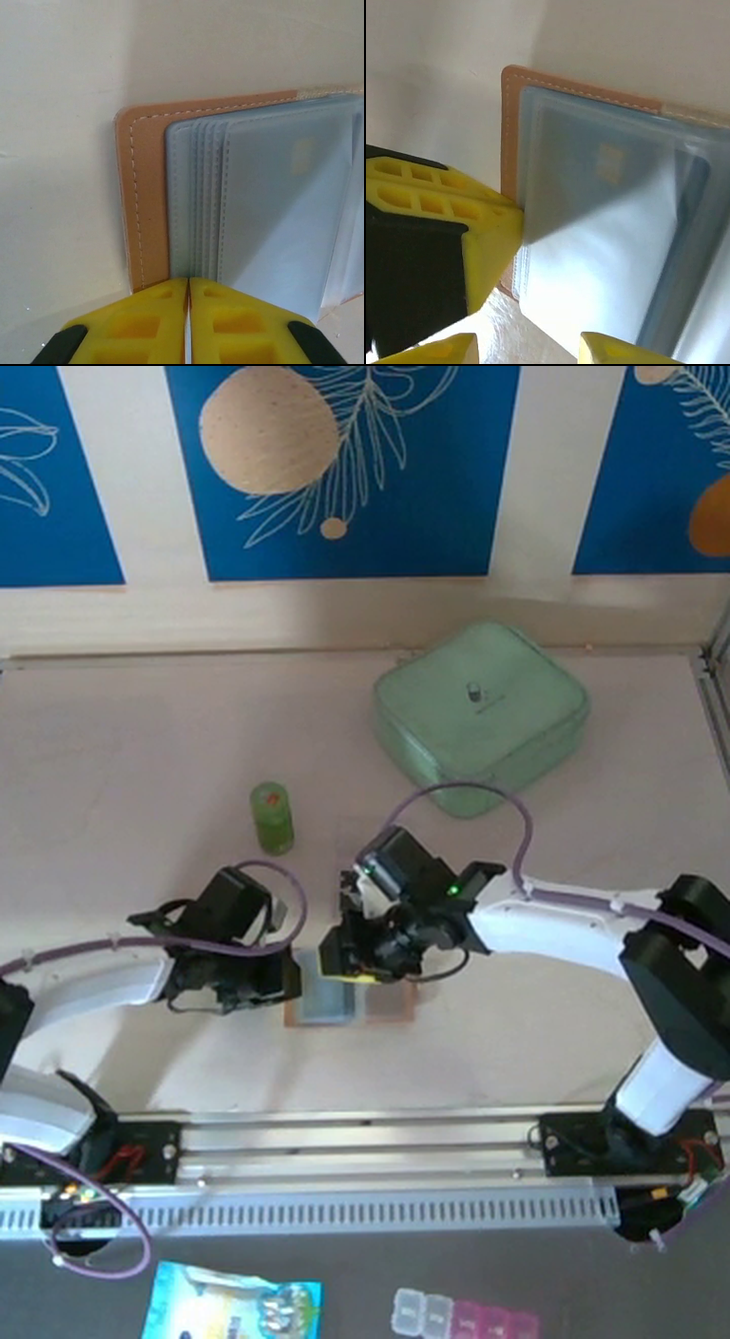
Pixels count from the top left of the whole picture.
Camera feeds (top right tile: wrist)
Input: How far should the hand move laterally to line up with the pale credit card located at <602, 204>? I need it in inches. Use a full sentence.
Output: The off-center distance of the pale credit card located at <602, 204> from the gripper centerline is 0.9 in to the right.
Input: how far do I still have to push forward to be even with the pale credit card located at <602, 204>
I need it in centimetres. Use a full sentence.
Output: The forward offset of the pale credit card located at <602, 204> from the gripper's fingertips along the tool axis is 3.7 cm.
